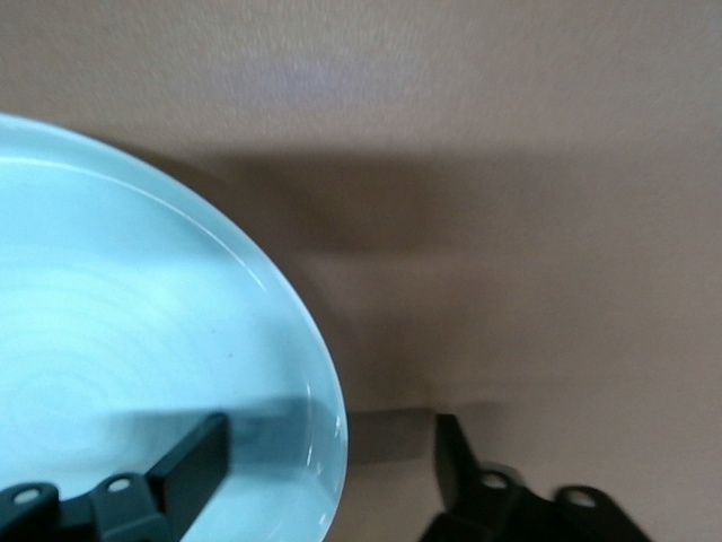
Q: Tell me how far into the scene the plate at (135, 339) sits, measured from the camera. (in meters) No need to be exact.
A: 0.14 meters, roughly.
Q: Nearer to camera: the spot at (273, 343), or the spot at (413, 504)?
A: The spot at (273, 343).
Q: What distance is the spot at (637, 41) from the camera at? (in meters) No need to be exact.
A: It's roughly 0.13 meters from the lens.
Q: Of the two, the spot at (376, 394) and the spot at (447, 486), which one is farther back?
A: That would be the spot at (376, 394).
